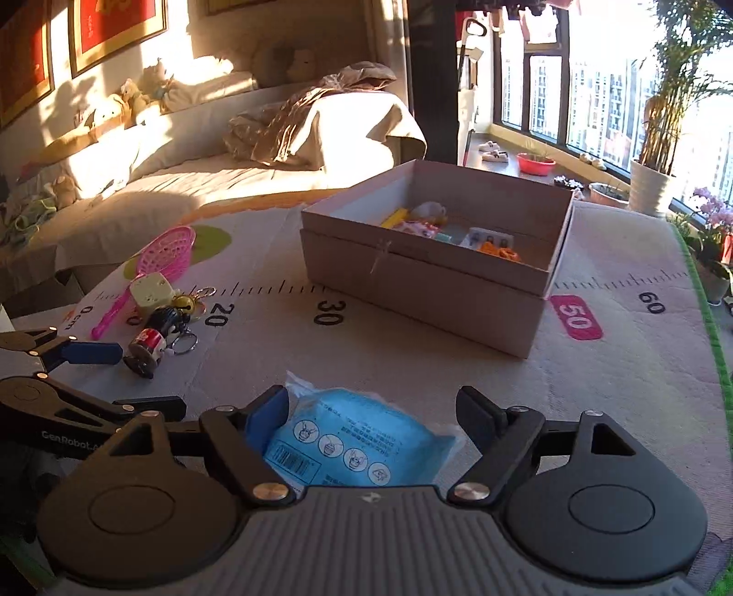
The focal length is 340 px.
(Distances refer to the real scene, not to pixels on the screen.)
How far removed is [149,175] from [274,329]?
5.172ft

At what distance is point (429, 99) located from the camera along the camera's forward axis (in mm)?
1259

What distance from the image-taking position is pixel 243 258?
354 millimetres

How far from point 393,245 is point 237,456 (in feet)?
0.60

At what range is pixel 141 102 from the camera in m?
1.24

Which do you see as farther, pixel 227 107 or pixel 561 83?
pixel 561 83

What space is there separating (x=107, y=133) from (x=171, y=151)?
19.56 inches

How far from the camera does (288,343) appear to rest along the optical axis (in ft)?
0.80

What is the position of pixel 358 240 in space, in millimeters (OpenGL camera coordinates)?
(-9, 49, -244)

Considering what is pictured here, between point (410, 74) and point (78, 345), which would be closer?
point (78, 345)

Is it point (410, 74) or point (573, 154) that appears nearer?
point (410, 74)

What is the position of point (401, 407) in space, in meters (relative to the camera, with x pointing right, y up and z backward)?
(0.018, -0.058, -0.194)

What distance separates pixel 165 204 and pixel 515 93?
375.9cm

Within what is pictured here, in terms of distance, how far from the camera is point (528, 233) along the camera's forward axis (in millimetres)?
340

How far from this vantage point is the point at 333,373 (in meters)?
0.22

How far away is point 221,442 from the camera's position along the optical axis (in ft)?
0.24

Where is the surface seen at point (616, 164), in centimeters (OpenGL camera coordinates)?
(195.9, 114.1, -201.8)

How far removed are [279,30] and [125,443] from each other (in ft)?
5.96

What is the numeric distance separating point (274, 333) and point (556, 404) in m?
0.21

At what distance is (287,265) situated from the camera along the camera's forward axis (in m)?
0.33

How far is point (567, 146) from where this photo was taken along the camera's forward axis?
2.50 m

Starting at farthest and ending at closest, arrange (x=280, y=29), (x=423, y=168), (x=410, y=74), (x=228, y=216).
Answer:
(x=280, y=29) → (x=410, y=74) → (x=228, y=216) → (x=423, y=168)

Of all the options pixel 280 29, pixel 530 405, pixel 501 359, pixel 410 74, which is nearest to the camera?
pixel 530 405
